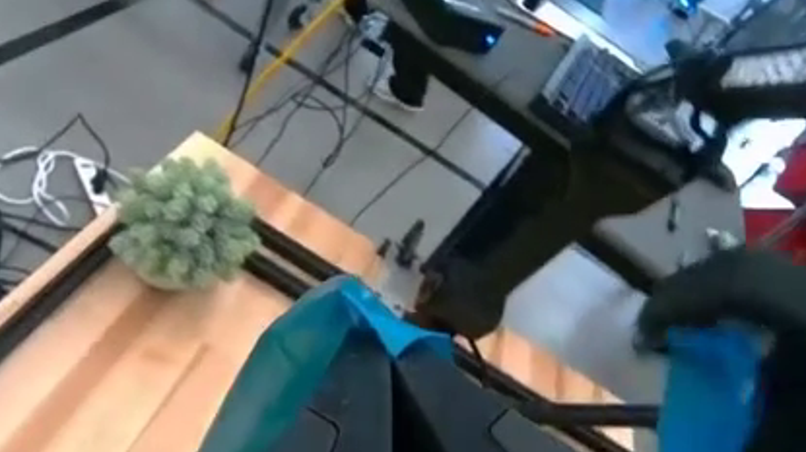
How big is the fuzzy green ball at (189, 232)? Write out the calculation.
Real size ≈ 14.7 cm
Endpoints: (132, 174), (233, 276)
Size in pixels = √((233 − 132)² + (276 − 174)²) = 144 px
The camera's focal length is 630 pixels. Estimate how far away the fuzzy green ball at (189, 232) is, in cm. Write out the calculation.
Distance = focal length × real size / size in pixels = 630 × 14.7 / 144 = 64.3 cm
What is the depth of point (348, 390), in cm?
7.7
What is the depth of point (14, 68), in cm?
200.3
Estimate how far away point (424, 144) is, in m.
2.923
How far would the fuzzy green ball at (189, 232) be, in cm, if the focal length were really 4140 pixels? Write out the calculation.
Distance = focal length × real size / size in pixels = 4140 × 14.7 / 144 = 422.6 cm
